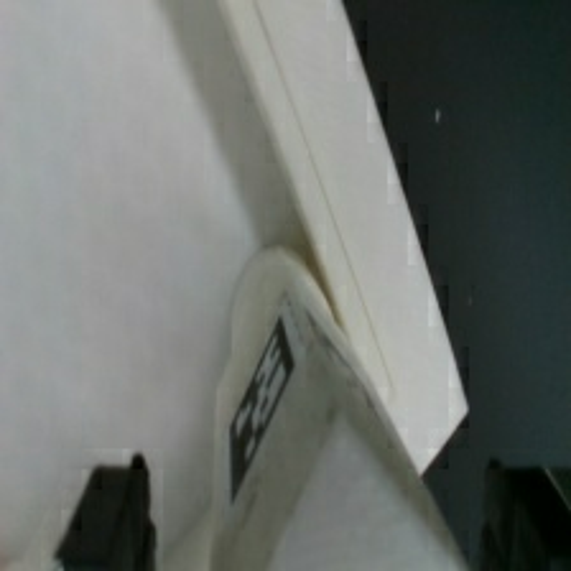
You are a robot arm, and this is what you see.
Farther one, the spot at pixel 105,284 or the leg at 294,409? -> The more distant is the spot at pixel 105,284.
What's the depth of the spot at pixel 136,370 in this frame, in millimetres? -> I'd estimate 144 millimetres.
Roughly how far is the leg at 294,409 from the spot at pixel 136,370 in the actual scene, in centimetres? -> It's about 9.0 centimetres.
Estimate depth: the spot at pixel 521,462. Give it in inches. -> Close to 7.1 inches.
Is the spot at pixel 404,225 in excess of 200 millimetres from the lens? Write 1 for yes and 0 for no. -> 0
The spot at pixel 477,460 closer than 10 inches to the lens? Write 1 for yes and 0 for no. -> 1
